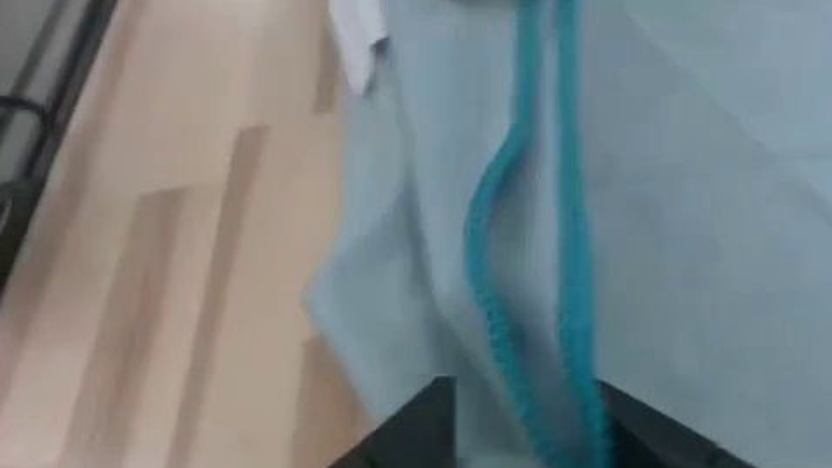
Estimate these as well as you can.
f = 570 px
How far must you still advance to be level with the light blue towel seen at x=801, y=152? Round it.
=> In the gripper's forward direction, the gap from the tips to the light blue towel seen at x=801, y=152 measures 8 centimeters.
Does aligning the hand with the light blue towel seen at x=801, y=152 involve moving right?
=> Yes
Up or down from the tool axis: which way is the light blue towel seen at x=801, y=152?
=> In the end effector's frame, pointing straight at the light blue towel seen at x=801, y=152 requires the gripper to move up.
